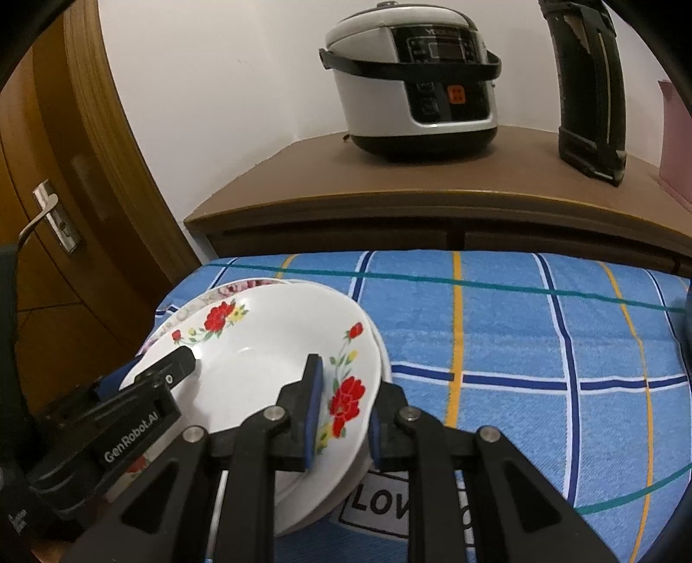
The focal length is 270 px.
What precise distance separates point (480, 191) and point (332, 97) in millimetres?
487

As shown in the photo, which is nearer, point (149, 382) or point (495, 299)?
point (149, 382)

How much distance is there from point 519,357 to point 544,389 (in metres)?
0.027

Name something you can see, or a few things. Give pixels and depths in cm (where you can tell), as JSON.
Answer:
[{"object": "rice cooker", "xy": [415, 82], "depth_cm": 19.4}, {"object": "black appliance", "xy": [593, 91]}, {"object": "blue checked cloth", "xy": [519, 347], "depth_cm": 13.7}]

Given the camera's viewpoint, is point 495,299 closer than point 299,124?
Yes

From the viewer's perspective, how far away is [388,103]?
22.2 cm

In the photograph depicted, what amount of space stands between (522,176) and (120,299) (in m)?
0.685

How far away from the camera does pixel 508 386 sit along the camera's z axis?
123 millimetres

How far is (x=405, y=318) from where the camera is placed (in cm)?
17.7

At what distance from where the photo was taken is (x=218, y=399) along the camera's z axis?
5.81 inches

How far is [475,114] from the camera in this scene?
213 mm

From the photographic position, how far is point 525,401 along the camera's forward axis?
11.4cm

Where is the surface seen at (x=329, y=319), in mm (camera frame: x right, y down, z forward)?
(-5, 13, 143)

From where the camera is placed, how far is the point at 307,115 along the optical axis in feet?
1.762

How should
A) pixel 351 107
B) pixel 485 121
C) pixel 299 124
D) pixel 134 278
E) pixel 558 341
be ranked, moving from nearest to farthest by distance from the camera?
pixel 558 341 → pixel 485 121 → pixel 351 107 → pixel 134 278 → pixel 299 124

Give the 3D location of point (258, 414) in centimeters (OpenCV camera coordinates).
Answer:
(-2.6, 3.8, 7.7)

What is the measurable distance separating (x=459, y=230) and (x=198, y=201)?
381mm

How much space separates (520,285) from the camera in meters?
0.168
